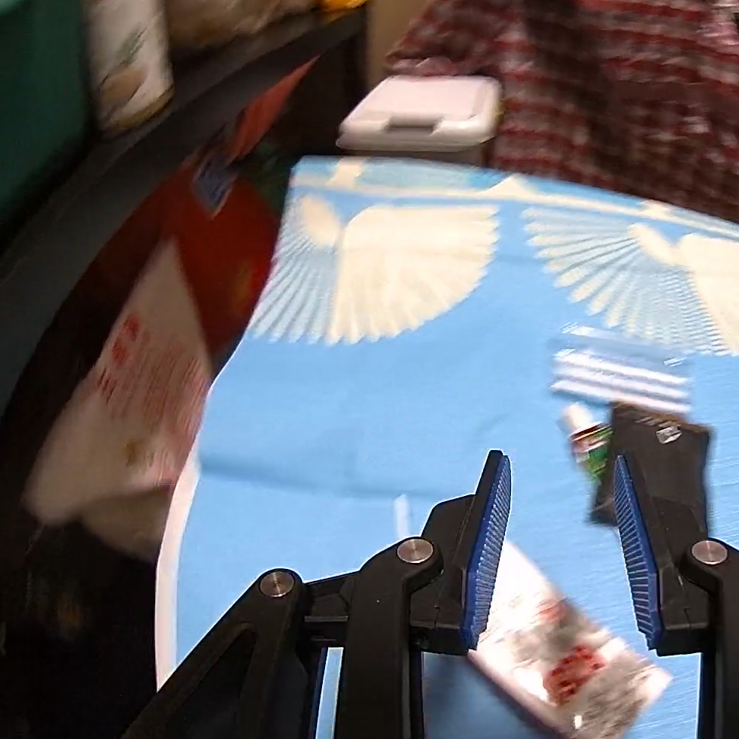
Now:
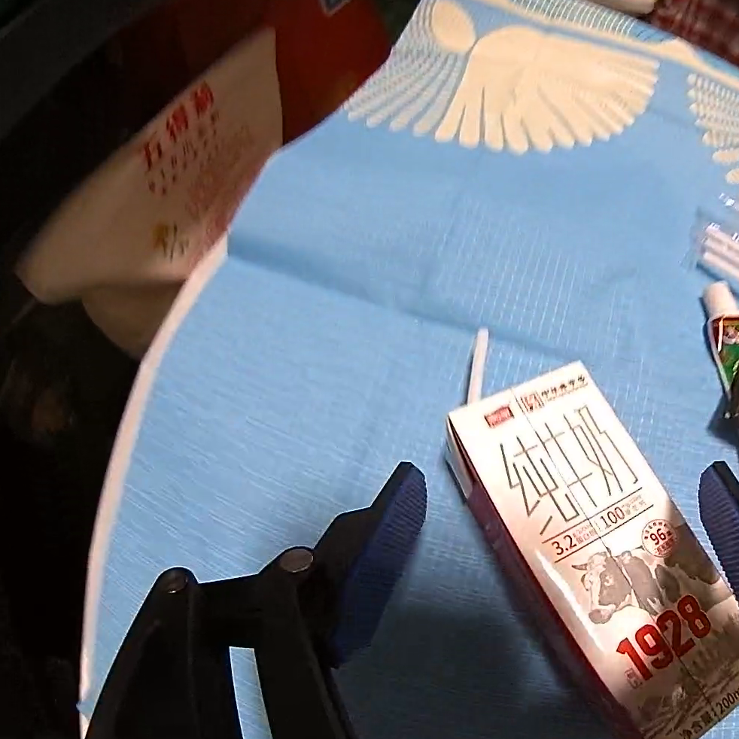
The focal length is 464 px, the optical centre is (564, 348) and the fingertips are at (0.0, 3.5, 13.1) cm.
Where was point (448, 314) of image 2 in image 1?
[372, 487]
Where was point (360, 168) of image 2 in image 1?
[278, 384]
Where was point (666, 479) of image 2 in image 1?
[551, 569]
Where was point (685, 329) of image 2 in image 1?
[553, 449]
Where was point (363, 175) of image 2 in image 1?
[280, 390]
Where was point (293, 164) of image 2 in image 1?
[227, 394]
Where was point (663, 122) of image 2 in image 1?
[508, 266]
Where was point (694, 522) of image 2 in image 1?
[577, 592]
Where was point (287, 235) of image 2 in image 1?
[239, 452]
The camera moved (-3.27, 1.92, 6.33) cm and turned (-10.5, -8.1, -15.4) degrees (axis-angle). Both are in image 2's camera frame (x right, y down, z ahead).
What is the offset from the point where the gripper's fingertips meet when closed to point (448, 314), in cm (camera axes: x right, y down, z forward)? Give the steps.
In image 1: (372, 487)
Lens distortion: too large to triangulate
Depth ≈ 17.7 cm
Right of the camera = (x - centre x) * depth / focal length = (448 - 564) * 17.7 / 464 = -4.4 cm
Down from the camera = (y - centre y) * depth / focal length = (314 - 348) * 17.7 / 464 = -1.3 cm
Offset = (right, down, depth) - fingertips = (-4.4, -1.3, 17.7) - (0.0, 3.5, 13.1) = (-4.4, -4.8, 4.6) cm
Between the fingers? no
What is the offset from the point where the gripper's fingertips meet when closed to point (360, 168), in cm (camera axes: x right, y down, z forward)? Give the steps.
In image 1: (278, 384)
Lens distortion: too large to triangulate
Depth ≈ 19.4 cm
Right of the camera ≈ -9.7 cm
Down from the camera ≈ -8.5 cm
Offset = (right, down, depth) - fingertips = (-9.7, -8.5, 19.4) - (0.0, 3.5, 13.1) = (-9.7, -12.0, 6.3) cm
Between the fingers? no
